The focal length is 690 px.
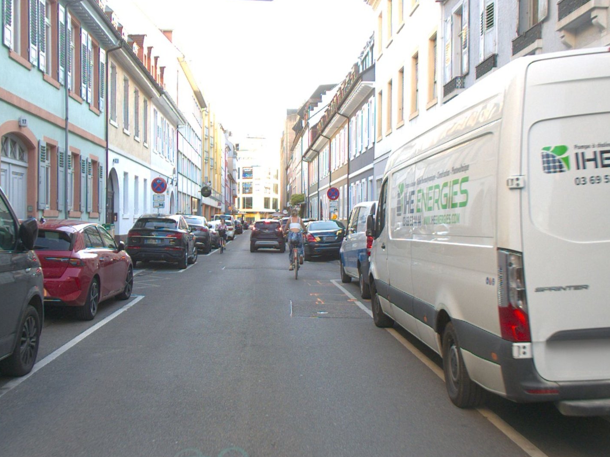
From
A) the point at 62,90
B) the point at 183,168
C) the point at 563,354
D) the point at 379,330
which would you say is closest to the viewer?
the point at 563,354

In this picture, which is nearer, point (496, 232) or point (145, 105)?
point (496, 232)

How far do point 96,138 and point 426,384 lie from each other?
20.0m

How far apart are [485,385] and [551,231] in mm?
1499

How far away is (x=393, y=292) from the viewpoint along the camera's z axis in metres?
8.60

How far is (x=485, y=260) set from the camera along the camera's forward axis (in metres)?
5.02

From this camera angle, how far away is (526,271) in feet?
14.8

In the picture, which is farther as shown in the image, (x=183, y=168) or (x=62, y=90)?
(x=183, y=168)

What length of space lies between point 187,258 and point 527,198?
17.8m

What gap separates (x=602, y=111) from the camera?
14.8 ft

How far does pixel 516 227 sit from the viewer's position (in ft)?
14.7

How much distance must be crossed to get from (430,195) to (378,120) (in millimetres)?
27476

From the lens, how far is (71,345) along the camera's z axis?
8.43m

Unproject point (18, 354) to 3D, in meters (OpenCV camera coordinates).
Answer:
(-2.72, 1.14, 6.50)

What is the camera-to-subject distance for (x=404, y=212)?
25.8 ft

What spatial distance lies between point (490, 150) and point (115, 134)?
24.8 meters

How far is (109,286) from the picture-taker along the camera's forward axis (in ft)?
37.0

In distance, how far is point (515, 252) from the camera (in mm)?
4518

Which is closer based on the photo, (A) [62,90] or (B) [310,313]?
(B) [310,313]

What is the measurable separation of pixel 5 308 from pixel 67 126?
51.8 feet

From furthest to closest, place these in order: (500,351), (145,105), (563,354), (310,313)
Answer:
(145,105) → (310,313) → (500,351) → (563,354)

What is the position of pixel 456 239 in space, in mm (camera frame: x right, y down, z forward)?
(1231, 81, 5713)

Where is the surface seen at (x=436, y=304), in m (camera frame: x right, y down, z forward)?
(1.23, 0.68, 6.56)
